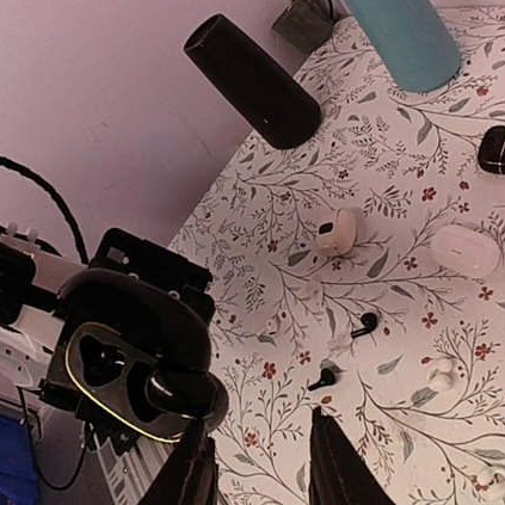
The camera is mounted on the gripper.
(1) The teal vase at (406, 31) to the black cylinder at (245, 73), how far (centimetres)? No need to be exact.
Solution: 21 centimetres
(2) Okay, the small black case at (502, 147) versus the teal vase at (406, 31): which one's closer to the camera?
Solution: The small black case
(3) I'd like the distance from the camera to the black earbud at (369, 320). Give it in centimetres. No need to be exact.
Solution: 36 centimetres
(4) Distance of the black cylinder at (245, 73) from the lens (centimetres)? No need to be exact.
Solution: 51 centimetres
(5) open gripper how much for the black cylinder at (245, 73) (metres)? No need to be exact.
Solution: 0.08 metres
